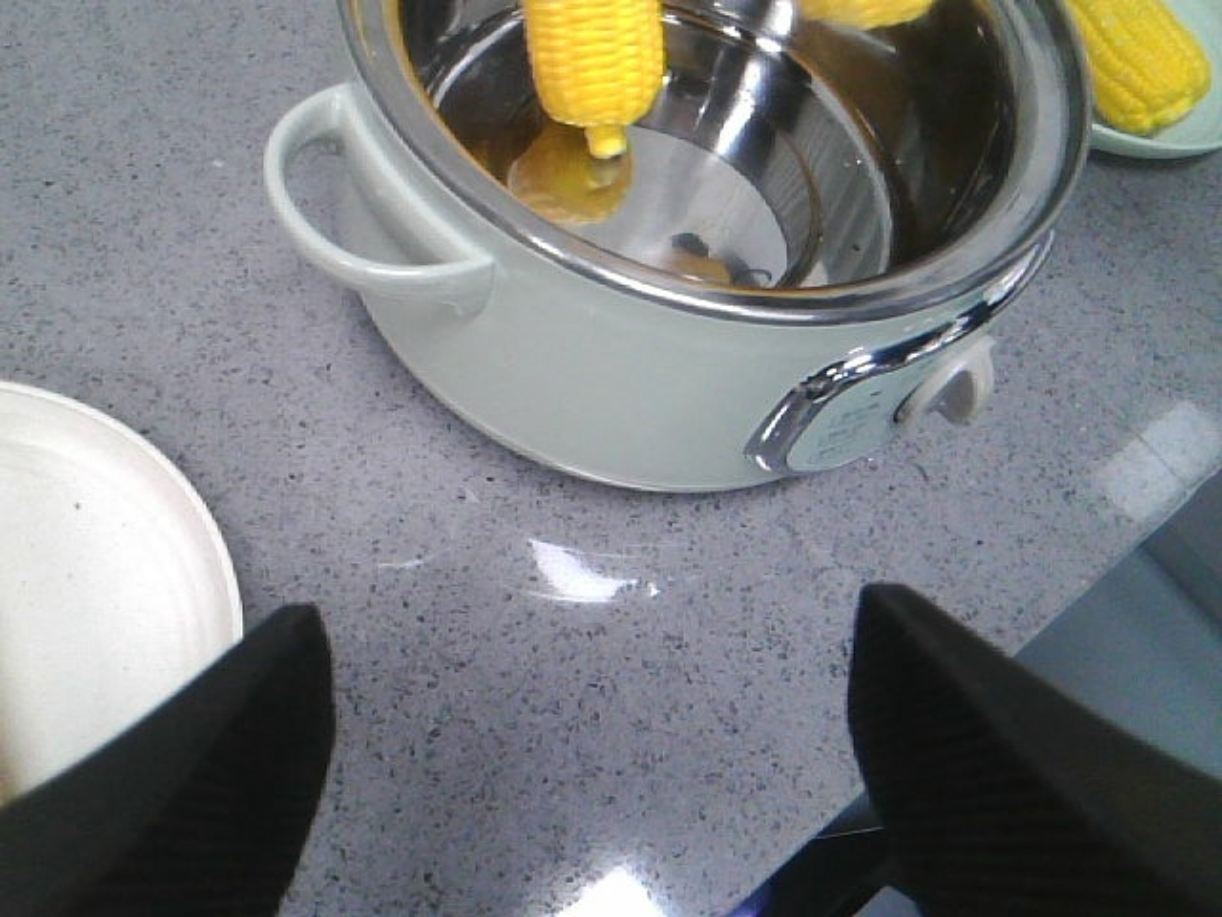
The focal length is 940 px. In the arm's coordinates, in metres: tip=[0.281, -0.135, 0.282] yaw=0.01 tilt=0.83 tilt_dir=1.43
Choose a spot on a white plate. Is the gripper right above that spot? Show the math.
White plate: at (96, 554)
Where the gripper would land: (469, 778)
Error right in the image ≈ -0.121 m
Error up in the image ≈ 0.066 m
Image right, in the arm's axes = (cos(yaw), sin(yaw)) = (cos(0.01), sin(0.01)) = (1.000, 0.010)
Image up, in the arm's axes = (-sin(yaw), cos(yaw)) = (-0.010, 1.000)
Move = error right * image right + error up * image up = -0.121 * (1.000, 0.010) + 0.066 * (-0.010, 1.000) = (-0.122, 0.065) m
Target = tip + move = (0.281, -0.135) + (-0.122, 0.065) = (0.159, -0.070) m
Distance to move = sqrt((-0.122)^2 + 0.065^2) = 0.138 m
Lined up (within 0.02 m)? 0.138 >= 0.02, so no
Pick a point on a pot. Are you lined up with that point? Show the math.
Pot: at (573, 383)
Where the gripper would land: (469, 778)
Error right in the image ≈ 0.020 m
Error up in the image ≈ 0.103 m
Image right, in the arm's axes = (cos(yaw), sin(yaw)) = (cos(0.01), sin(0.01)) = (1.000, 0.010)
Image up, in the arm's axes = (-sin(yaw), cos(yaw)) = (-0.010, 1.000)
Move = error right * image right + error up * image up = 0.020 * (1.000, 0.010) + 0.103 * (-0.010, 1.000) = (0.019, 0.103) m
Target = tip + move = (0.281, -0.135) + (0.019, 0.103) = (0.300, -0.032) m
Distance to move = sqrt(0.019^2 + 0.103^2) = 0.105 m
Lined up (within 0.02 m)? 0.105 >= 0.02, so no
